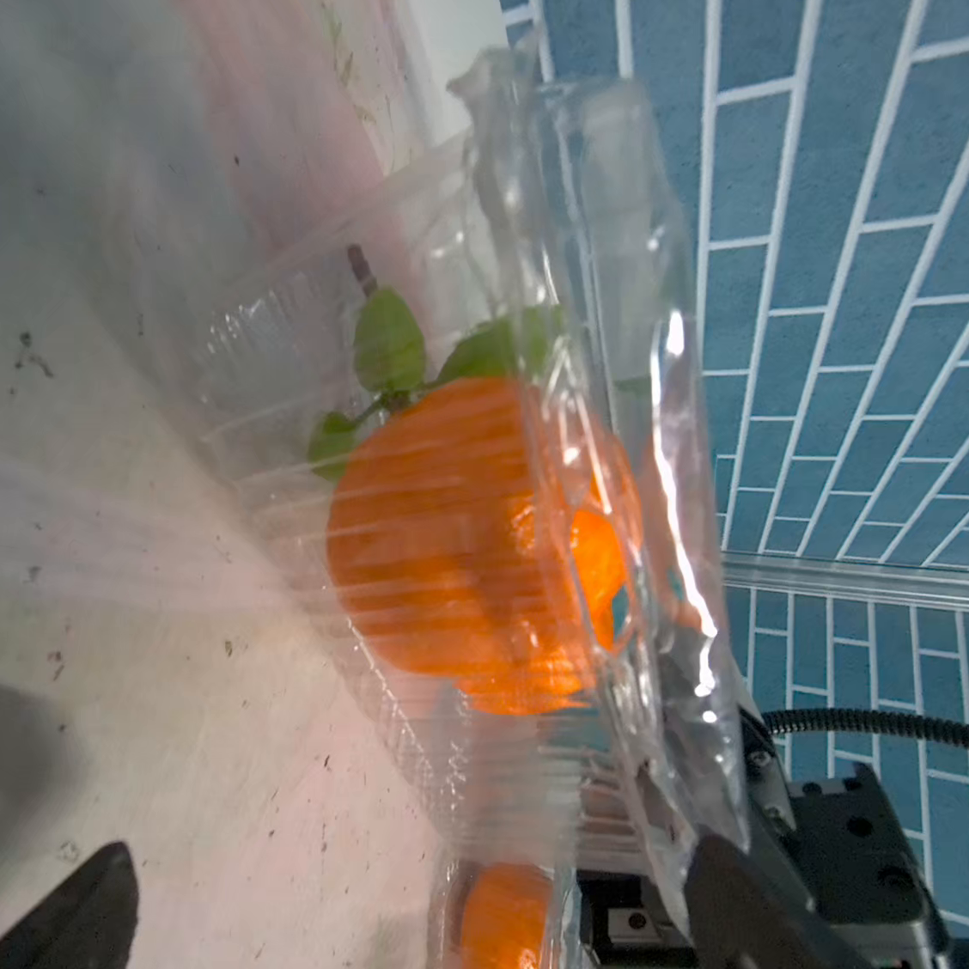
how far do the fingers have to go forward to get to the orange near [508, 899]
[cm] 11.3
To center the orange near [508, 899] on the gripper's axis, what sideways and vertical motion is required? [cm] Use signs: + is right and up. [4.8, -19.8]
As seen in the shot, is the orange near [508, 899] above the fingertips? no
